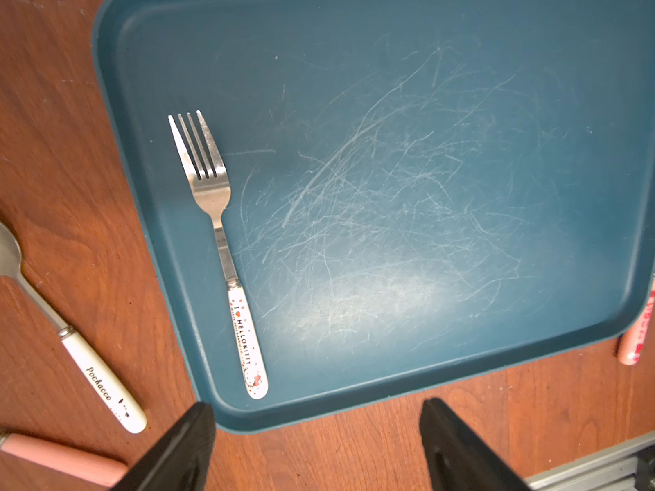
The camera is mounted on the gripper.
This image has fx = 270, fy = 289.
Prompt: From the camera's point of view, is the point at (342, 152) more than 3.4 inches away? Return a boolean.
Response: true

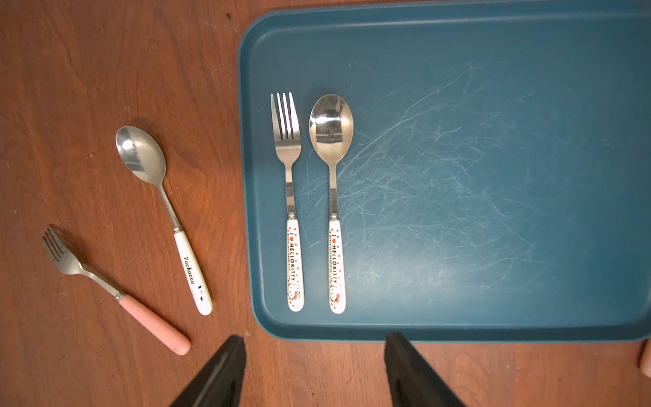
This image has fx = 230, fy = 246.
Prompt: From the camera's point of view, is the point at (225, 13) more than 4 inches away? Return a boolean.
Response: true

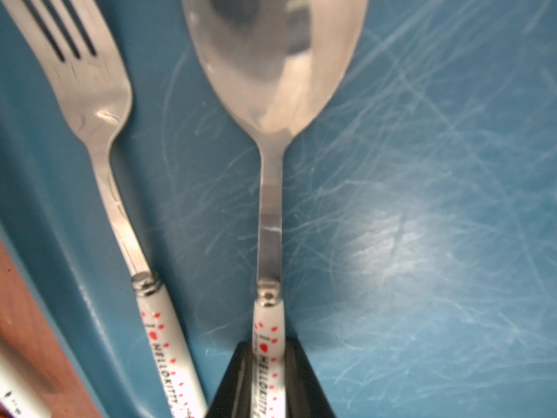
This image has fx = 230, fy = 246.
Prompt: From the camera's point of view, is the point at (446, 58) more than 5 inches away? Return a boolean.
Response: false

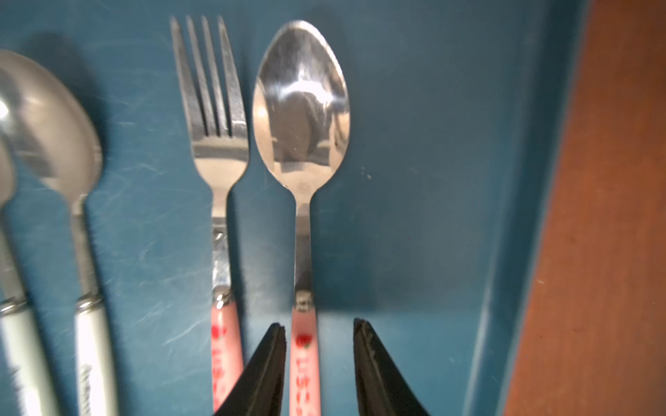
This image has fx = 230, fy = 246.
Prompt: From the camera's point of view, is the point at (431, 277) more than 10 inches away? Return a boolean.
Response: false

